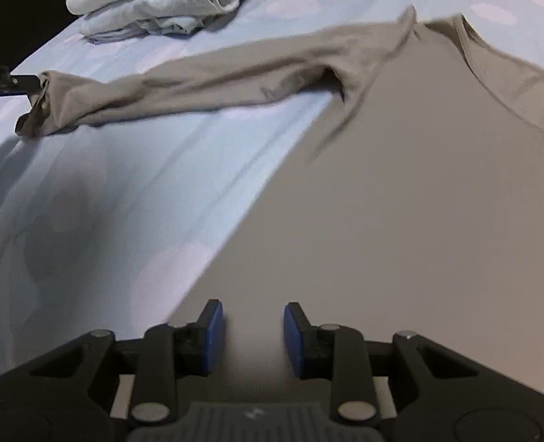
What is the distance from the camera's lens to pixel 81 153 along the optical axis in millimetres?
292

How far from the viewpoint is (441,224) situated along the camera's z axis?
0.193 m

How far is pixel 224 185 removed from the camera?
23.7cm

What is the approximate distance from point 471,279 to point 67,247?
27.7cm

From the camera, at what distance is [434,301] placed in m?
0.170

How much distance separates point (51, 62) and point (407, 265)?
1.955 ft

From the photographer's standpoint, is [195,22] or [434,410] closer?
[434,410]

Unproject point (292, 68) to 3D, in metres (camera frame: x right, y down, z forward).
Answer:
(0.020, -0.137, 0.295)

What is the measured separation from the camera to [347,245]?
0.647 ft

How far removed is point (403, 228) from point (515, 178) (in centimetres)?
9.9

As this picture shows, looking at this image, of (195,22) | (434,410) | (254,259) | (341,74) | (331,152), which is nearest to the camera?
(434,410)

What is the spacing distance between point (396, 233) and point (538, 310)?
10.1cm

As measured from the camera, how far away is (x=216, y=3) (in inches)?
13.27

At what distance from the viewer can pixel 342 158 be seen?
23.2cm

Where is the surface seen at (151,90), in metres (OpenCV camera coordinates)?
(-0.115, -0.127, 0.307)

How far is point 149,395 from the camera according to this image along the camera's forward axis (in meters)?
0.063

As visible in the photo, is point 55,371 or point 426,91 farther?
point 426,91

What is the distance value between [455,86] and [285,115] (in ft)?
0.505

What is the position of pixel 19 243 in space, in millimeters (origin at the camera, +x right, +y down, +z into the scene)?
(-221, 19, 249)

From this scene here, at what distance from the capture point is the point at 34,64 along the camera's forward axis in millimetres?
483

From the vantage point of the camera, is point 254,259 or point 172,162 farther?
point 172,162

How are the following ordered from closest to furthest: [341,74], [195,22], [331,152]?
[331,152], [341,74], [195,22]

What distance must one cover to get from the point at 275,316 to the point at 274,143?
126mm
